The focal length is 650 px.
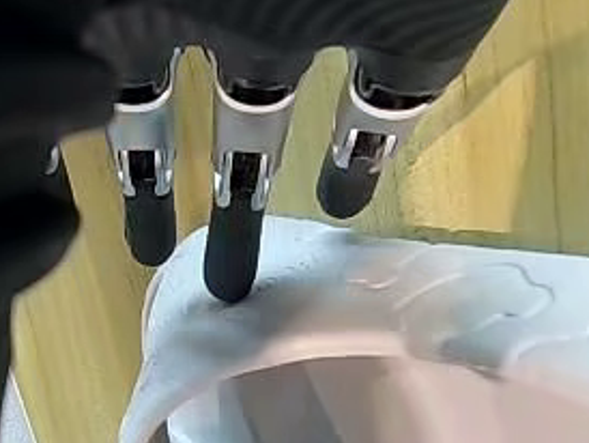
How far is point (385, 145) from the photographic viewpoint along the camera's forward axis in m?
0.128

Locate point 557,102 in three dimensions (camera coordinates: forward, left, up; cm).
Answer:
(12.9, -4.6, 2.1)

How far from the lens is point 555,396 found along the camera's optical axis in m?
0.129

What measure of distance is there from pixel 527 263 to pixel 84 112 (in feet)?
0.352

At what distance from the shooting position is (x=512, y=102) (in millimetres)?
135

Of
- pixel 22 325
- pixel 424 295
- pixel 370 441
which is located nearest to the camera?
pixel 424 295

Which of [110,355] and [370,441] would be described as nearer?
[370,441]

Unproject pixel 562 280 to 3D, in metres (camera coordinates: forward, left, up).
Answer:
(0.135, -0.051, -0.012)

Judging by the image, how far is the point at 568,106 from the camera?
0.421 feet

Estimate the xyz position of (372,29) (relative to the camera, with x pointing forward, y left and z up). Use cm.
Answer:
(8.4, -0.9, 2.3)

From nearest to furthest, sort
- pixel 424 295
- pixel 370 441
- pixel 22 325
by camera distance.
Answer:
pixel 424 295
pixel 370 441
pixel 22 325

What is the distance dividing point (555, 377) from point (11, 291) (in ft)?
0.318

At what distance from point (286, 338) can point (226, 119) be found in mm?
51

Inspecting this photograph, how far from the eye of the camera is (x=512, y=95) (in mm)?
135

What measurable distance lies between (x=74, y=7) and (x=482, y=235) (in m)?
0.119

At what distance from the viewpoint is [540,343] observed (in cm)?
12.4

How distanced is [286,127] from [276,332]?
4.6cm

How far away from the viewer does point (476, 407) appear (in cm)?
14.5

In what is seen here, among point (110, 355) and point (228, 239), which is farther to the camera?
point (110, 355)

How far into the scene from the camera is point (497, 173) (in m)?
0.143

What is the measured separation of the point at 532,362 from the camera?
12.1 cm

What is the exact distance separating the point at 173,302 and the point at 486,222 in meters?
0.079
